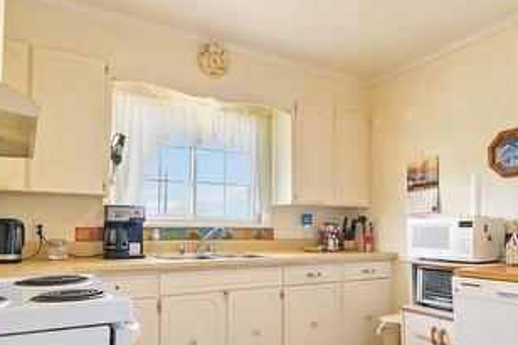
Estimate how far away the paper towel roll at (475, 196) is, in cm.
252.0
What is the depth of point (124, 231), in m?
2.439
